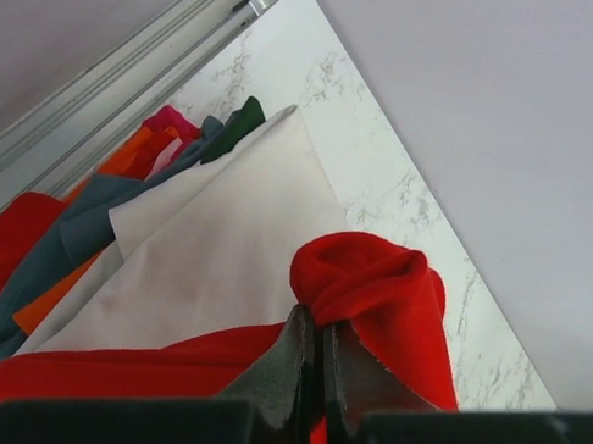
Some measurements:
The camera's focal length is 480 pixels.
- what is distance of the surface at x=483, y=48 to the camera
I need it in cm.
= 44.9
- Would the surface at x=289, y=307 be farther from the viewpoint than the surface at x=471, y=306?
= no
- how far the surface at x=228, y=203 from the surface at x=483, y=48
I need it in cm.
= 30.7
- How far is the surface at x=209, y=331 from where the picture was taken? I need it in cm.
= 29.2
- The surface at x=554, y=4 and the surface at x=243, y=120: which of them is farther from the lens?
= surface at x=554, y=4
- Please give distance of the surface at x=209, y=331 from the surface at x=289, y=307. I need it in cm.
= 6.4
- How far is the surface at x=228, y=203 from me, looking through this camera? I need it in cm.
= 30.1
